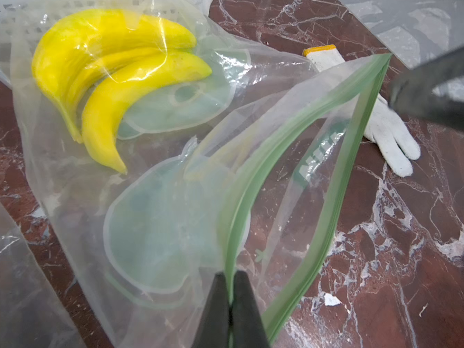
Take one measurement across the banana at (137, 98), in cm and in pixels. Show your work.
Physical span: about 12.4 cm
Edge pixels: (90, 154), (178, 51)
Span in the image = sqrt((178 - 90)^2 + (154 - 51)^2) = 135 px
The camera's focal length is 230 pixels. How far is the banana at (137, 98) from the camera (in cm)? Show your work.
Depth = focal length * physical span / span in the image = 230 * 12.4 / 135 = 21.1 cm
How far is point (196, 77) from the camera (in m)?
0.26
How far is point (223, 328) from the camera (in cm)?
6.6
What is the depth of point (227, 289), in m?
0.08
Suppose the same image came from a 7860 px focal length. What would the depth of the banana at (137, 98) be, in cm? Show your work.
Depth = focal length * physical span / span in the image = 7860 * 12.4 / 135 = 722.0 cm
